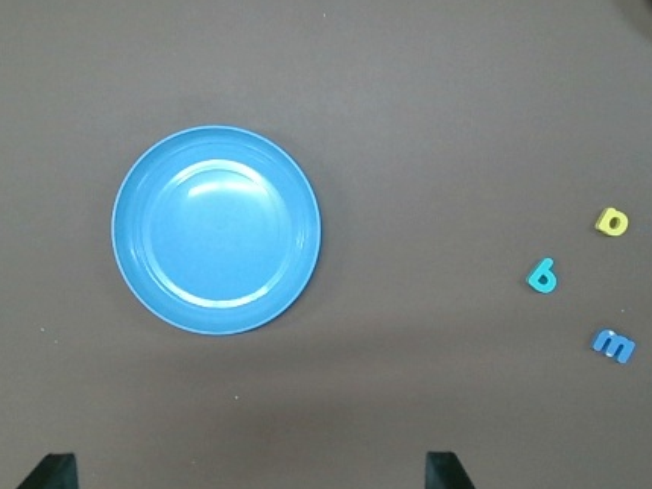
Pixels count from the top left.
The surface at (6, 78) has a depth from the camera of 56 cm.
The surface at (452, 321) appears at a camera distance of 59 cm.
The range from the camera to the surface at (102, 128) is 56 cm.
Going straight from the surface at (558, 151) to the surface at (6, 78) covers 54 cm.
